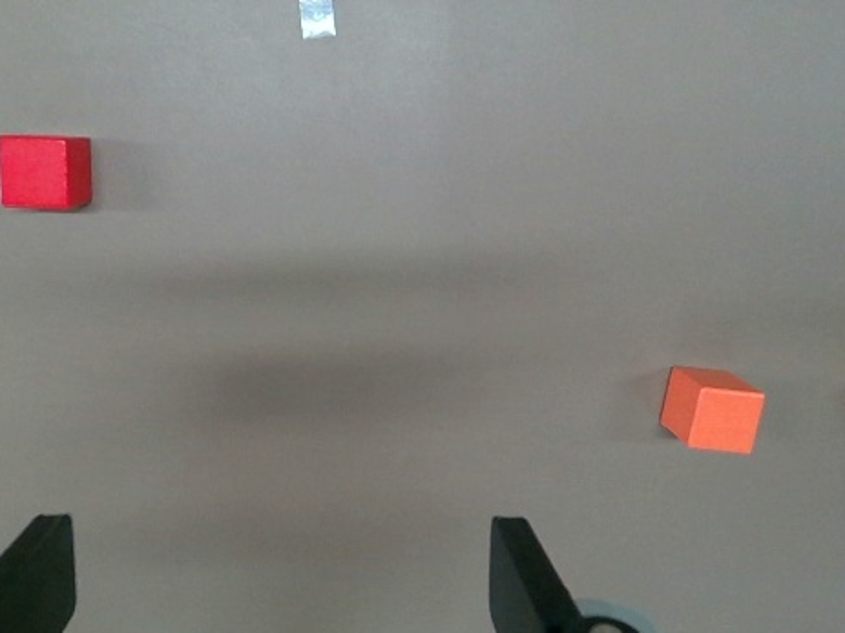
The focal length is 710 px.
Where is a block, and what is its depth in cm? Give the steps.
Pixel: (714, 407)
Edges: (704, 448), (720, 371)
Size in the image = sqrt((720 - 704)^2 + (448 - 371)^2) = 79 px
Actual size: about 6.3 cm
Distance = focal length * actual size / size in the image = 710 * 6.3 / 79 = 56.6 cm
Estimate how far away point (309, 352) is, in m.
0.562
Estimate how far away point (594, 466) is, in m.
0.583
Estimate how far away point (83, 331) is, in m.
0.557
